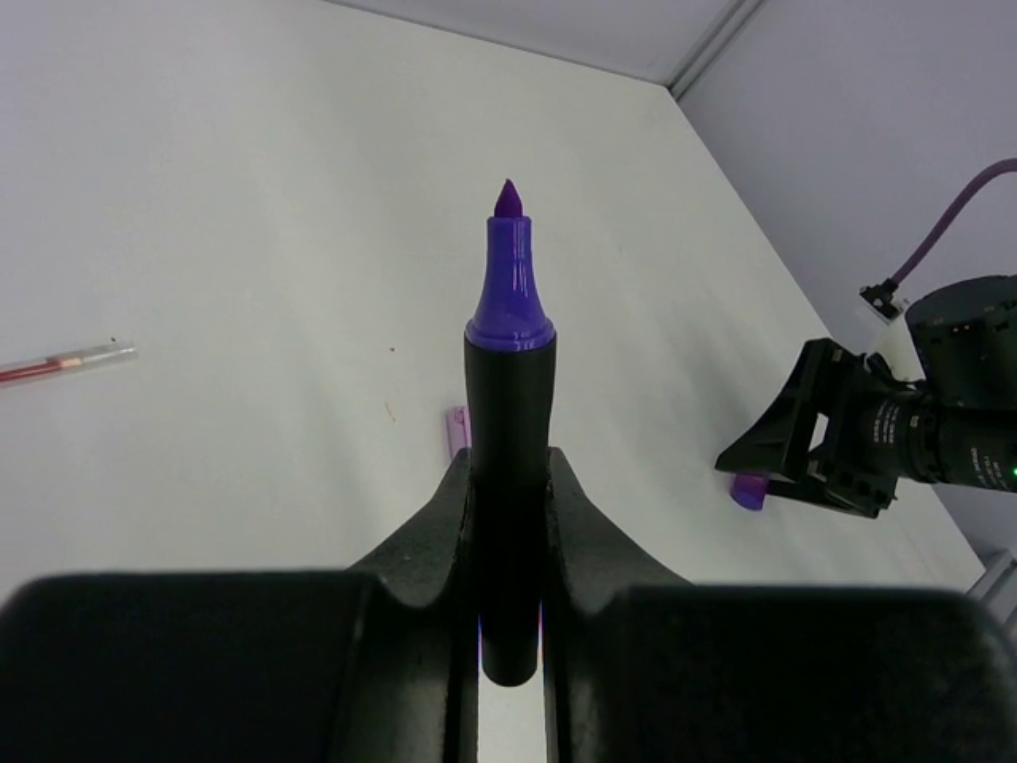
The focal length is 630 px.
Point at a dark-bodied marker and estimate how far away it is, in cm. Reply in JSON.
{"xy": [510, 333], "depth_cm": 10.6}
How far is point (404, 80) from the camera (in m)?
0.553
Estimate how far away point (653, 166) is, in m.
0.714
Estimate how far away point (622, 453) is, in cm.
45.1
